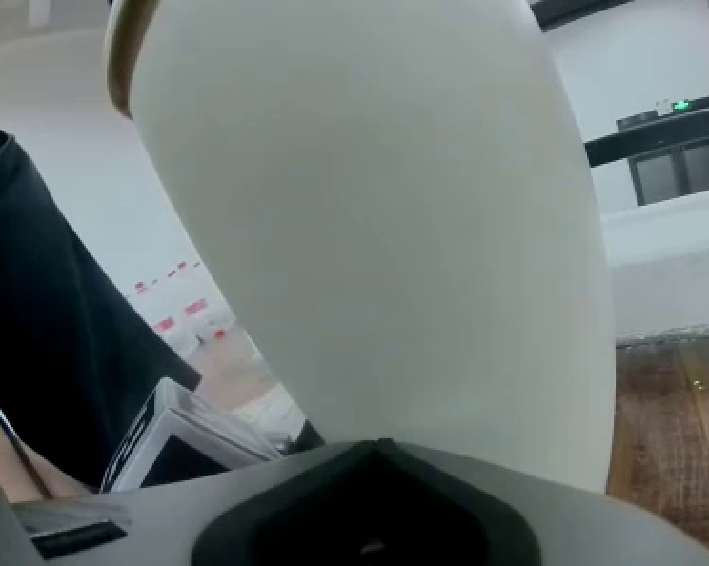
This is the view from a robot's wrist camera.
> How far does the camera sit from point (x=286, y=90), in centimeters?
8
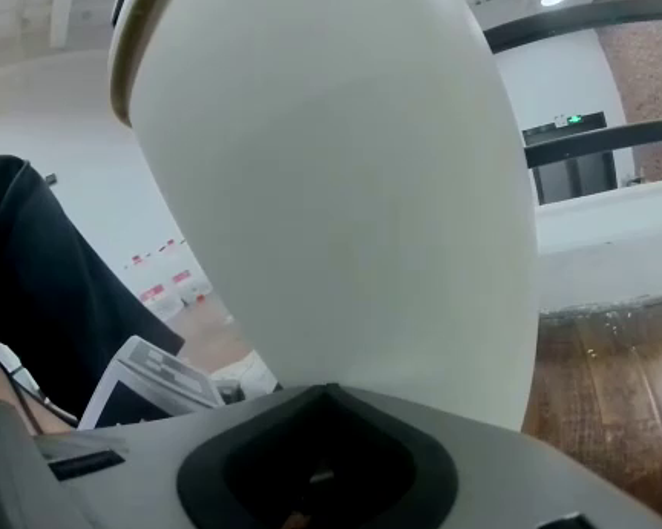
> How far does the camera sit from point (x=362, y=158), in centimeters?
8
